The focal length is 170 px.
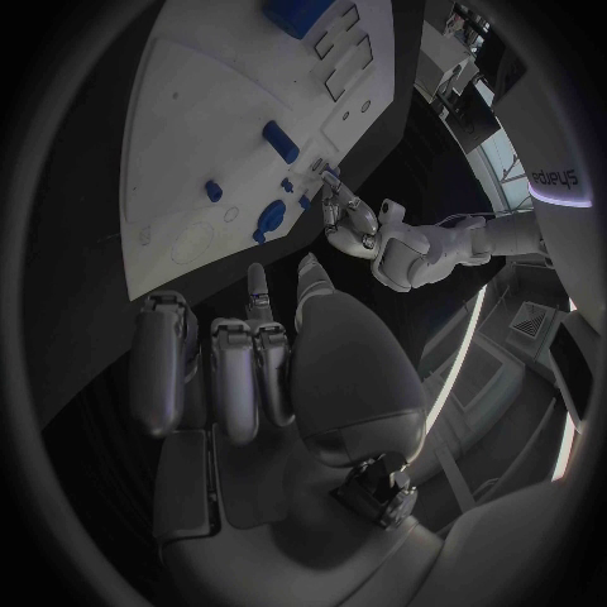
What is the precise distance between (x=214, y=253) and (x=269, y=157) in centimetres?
15.4

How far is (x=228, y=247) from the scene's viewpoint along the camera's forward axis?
0.896 ft

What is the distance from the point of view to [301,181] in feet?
0.948

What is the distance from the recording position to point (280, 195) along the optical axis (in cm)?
27.4

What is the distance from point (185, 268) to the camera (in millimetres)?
214

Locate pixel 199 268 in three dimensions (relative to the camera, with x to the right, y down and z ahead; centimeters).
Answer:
(-17.1, -4.7, 25.7)

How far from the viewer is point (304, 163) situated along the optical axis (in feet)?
0.758

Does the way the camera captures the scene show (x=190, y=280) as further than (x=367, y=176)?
No

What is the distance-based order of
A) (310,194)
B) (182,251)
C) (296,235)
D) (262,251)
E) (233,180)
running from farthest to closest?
1. (296,235)
2. (262,251)
3. (310,194)
4. (182,251)
5. (233,180)

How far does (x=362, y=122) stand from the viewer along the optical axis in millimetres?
234

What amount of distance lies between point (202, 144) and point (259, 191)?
132mm

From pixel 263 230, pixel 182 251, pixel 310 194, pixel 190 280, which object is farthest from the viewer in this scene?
pixel 310 194

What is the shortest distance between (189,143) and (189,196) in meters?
0.044

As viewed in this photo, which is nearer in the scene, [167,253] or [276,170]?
[167,253]

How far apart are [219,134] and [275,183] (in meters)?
0.145

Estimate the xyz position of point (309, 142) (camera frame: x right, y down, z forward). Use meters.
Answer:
(0.013, -0.187, 0.204)

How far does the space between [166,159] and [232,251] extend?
214 mm

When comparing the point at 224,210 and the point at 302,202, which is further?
the point at 302,202

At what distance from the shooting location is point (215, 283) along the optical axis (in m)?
0.354

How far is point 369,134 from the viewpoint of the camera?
1.025 ft

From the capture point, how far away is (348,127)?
22.3cm

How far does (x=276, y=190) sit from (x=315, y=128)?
0.100m

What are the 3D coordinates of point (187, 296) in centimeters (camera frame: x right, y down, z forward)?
(-21.6, -1.1, 28.6)
